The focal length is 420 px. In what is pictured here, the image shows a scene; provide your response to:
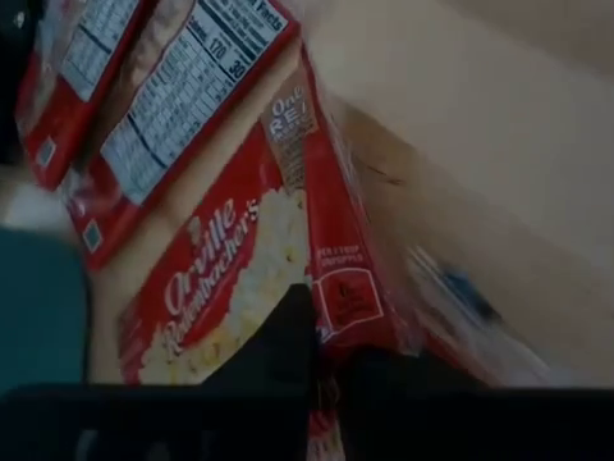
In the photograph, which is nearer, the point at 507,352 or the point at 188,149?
the point at 507,352

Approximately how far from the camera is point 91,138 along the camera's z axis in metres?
0.205

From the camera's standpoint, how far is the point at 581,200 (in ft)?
0.367

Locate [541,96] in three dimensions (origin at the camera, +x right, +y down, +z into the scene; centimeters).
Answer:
(6.5, -3.7, 11.8)

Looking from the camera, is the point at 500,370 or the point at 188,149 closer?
the point at 500,370

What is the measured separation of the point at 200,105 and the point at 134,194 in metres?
0.053

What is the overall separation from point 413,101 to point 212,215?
8.2cm

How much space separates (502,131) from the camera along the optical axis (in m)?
0.123

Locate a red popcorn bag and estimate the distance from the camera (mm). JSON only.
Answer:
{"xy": [246, 275], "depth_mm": 142}

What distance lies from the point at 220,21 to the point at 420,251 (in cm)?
12.0

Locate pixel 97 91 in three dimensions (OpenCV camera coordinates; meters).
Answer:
(-0.099, -0.066, 0.191)

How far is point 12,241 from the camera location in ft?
0.673

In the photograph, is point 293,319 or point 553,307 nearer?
point 293,319

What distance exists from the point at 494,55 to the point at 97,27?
0.570ft

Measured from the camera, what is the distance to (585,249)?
0.362 feet

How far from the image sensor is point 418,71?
13.6cm

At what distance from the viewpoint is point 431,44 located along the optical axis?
0.135 metres

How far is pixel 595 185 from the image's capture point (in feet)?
0.362
